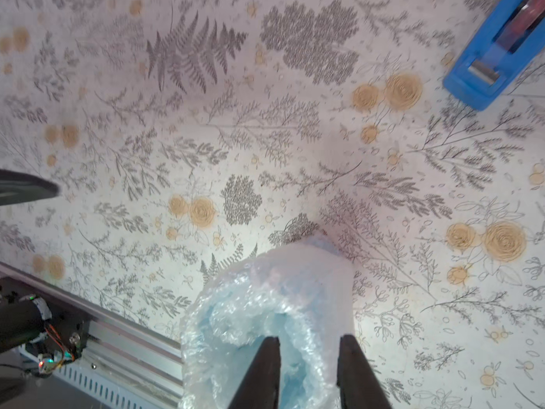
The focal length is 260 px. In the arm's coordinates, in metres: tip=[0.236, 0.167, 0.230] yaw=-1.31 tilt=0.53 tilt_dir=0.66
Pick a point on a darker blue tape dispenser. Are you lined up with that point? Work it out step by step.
Darker blue tape dispenser: at (542, 0)
Where the gripper would land: (350, 254)
Error right in the picture: about 0.157 m
Error up in the picture: about 0.208 m
Picture right, in the arm's axes = (cos(yaw), sin(yaw)) = (cos(-1.31), sin(-1.31)) = (0.258, -0.966)
Picture up, in the arm's axes = (-sin(yaw), cos(yaw)) = (0.966, 0.258)
Move = error right * picture right + error up * picture up = 0.157 * (0.258, -0.966) + 0.208 * (0.966, 0.258) = (0.241, -0.098) m
Goal = tip + move = (0.236, 0.167) + (0.241, -0.098) = (0.477, 0.069) m
Length of the move = sqrt(0.241^2 + (-0.098)^2) = 0.260 m
Lined up (within 0.02 m)? 0.260 >= 0.02, so no
